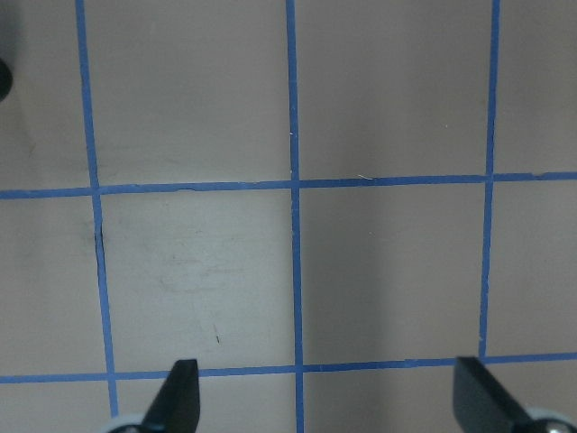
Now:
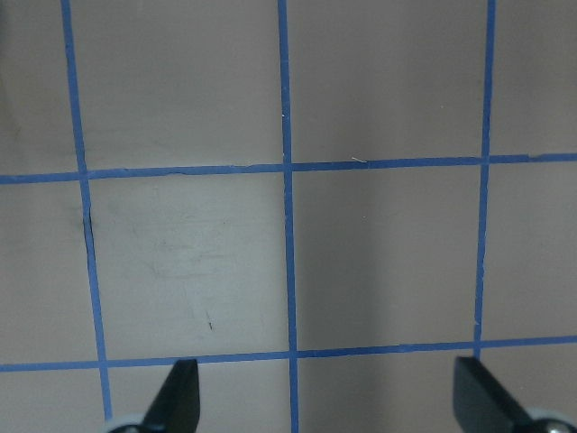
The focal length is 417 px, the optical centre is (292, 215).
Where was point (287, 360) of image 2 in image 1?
[293, 374]
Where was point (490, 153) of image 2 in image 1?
[495, 172]
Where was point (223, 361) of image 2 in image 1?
[229, 374]
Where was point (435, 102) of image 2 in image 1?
[440, 121]
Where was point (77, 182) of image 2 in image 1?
[89, 197]
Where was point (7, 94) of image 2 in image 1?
[23, 111]
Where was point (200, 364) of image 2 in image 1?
[207, 377]
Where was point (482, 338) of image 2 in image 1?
[487, 354]
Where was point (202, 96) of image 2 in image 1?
[212, 115]
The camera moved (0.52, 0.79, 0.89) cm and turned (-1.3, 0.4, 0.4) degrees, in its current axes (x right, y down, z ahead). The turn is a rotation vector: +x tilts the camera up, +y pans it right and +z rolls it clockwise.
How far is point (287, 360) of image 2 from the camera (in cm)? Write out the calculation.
Match in image 1: (293, 374)
Lens distortion: small
With the camera's turn undone = (293, 374) rotated by (1.3, -0.4, -0.4) degrees = (291, 363)
Shift in x = 291 − 287 = 4 px, too small to triangulate
Estimated depth ≈ 53.4 cm
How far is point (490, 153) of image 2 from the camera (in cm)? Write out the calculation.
Match in image 1: (495, 172)
Lens distortion: small
With the camera's turn undone = (495, 172) rotated by (1.3, -0.4, -0.4) degrees = (492, 161)
Shift in y = 161 − 153 = 8 px, too small to triangulate
Estimated depth ≈ 50.6 cm
